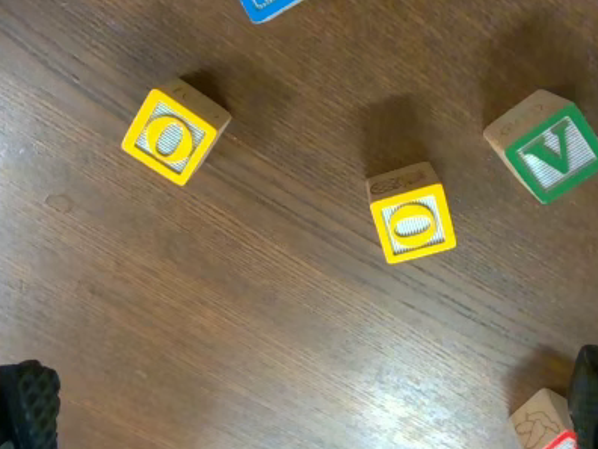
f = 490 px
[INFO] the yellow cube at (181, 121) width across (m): 0.031
